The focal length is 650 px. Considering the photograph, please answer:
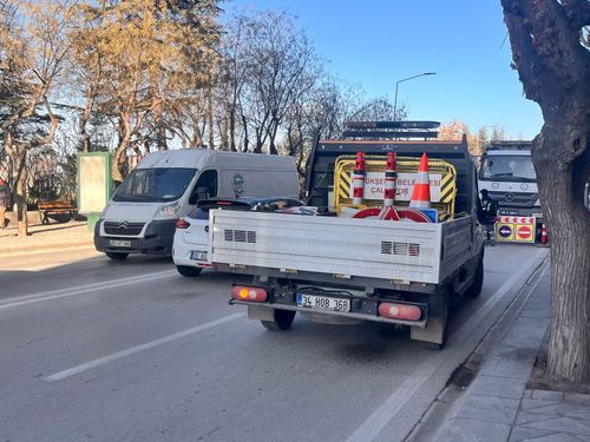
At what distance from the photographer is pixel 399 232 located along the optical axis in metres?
5.78

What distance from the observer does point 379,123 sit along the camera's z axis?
10477mm

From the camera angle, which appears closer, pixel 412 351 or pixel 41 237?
pixel 412 351

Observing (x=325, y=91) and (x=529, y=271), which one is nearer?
(x=529, y=271)

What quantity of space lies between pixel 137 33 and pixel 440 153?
51.7 ft

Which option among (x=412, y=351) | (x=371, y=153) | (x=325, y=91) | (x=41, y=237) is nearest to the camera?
(x=412, y=351)

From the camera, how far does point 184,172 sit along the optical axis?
14672 millimetres

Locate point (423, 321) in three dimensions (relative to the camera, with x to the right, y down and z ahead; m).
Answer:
(1.18, 0.93, 5.98)

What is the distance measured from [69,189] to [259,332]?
23.4m

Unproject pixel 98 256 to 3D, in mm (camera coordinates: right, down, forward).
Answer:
(-4677, 843, 15414)

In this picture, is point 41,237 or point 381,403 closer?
point 381,403

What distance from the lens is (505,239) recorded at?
63.3ft

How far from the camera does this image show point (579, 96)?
5.31 meters

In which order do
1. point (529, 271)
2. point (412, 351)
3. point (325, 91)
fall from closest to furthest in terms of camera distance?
point (412, 351) < point (529, 271) < point (325, 91)

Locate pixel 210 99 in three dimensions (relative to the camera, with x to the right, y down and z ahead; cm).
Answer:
(-368, -530, 2822)

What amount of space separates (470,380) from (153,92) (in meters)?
20.8

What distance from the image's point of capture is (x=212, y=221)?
665 centimetres

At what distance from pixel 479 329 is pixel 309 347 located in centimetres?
236

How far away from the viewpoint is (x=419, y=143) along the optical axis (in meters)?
9.50

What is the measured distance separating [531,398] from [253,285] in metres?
2.86

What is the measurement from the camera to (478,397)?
5254 millimetres

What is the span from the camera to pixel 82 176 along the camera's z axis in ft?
66.5

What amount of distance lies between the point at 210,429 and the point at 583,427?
2628 millimetres
